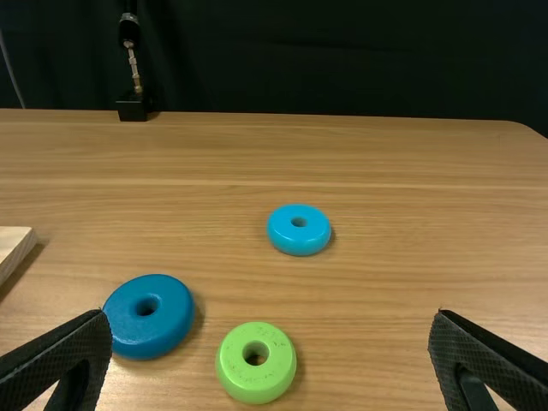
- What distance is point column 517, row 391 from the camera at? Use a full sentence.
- The z-distance from the camera to point column 517, row 391 is 6.1cm.
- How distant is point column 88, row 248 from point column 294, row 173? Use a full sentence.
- Measured point to point, point column 294, row 173 and point column 88, row 248 are 25.5cm apart.
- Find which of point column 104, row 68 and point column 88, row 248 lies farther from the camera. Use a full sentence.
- Between point column 88, row 248 and point column 104, row 68, the one that lies farther from the camera is point column 104, row 68.
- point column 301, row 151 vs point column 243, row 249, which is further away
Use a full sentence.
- Given point column 301, row 151 and point column 243, row 249, the farther one from the lens is point column 301, row 151.
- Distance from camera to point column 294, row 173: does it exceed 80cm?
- no
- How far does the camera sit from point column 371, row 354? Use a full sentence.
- Point column 371, row 354 sits 23.9cm from the camera.
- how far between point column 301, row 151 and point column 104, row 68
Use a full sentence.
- The Euclidean distance from point column 301, row 151 to point column 104, row 68 measures 45.7cm.
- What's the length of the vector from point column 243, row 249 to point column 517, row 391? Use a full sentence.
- Measured point to point, point column 243, row 249 and point column 517, row 391 are 27.1cm apart.
